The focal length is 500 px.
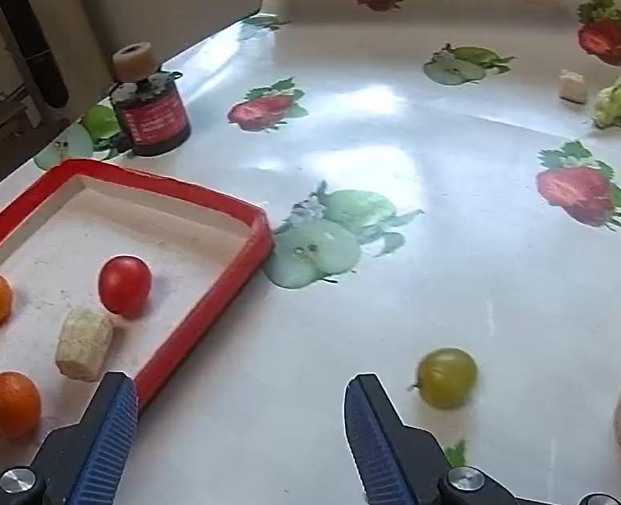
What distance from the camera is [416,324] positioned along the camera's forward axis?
0.25 meters

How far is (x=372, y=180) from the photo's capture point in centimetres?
33.1

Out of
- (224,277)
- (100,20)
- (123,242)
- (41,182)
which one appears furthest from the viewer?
(100,20)

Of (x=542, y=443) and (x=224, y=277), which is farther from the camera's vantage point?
(x=224, y=277)

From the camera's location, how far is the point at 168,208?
329 mm

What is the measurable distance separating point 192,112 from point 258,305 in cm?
25.0

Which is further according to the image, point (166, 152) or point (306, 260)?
point (166, 152)

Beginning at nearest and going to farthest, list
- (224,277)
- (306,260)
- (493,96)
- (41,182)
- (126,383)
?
1. (126,383)
2. (224,277)
3. (306,260)
4. (41,182)
5. (493,96)

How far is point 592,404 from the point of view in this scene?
19.9 cm

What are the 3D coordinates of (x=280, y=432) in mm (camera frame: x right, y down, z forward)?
(-12, 82, 215)

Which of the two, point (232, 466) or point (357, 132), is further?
point (357, 132)

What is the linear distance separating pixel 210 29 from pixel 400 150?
5.164 ft

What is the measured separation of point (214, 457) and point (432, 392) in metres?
0.10

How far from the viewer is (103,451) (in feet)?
0.29

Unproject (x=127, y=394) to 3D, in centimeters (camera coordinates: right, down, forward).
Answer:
(-4.2, 3.4, 10.7)

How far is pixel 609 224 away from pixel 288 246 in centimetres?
20.6

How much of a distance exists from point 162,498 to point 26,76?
80.06 inches

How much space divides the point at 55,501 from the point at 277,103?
0.40 m

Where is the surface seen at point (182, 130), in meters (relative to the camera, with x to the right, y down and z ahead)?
(-0.107, -0.104, 0.401)

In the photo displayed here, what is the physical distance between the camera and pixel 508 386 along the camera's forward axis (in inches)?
8.44

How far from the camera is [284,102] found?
42.5 centimetres

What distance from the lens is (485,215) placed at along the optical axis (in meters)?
0.29

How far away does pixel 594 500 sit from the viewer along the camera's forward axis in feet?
0.23
